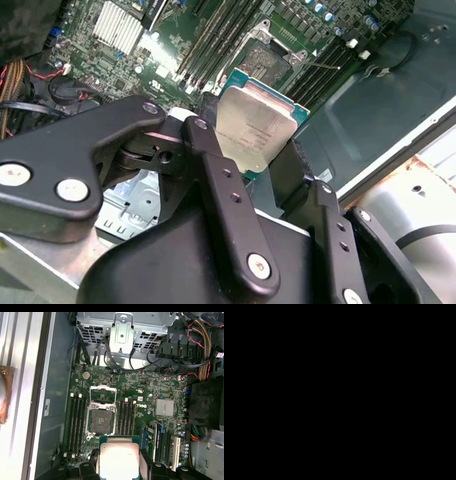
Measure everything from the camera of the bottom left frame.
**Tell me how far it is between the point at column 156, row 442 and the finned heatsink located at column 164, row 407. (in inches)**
Roughly 4.0in

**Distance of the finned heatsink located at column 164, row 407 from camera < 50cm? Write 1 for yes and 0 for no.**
1

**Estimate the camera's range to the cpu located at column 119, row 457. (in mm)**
Roughly 147mm

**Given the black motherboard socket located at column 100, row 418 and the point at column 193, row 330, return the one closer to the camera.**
The point at column 193, row 330

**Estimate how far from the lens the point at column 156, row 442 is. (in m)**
Roughly 0.287m

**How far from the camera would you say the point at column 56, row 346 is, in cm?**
Roughly 24.2cm

